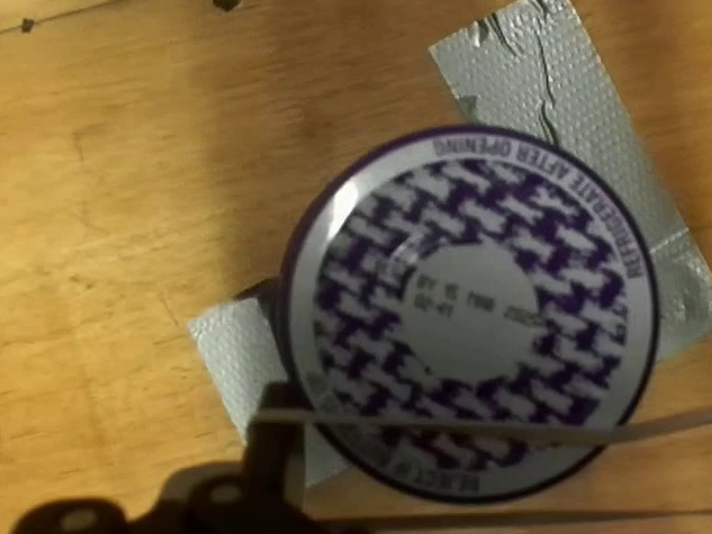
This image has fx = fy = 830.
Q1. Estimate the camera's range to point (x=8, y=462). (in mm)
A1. That's 286 millimeters.

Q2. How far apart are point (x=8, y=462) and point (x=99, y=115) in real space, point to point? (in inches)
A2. Close to 4.9 inches.

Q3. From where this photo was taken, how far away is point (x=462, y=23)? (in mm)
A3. I'd say 270 millimeters.

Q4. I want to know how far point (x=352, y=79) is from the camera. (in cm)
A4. Depth: 27.3 centimeters.

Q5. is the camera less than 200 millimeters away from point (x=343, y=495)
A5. No

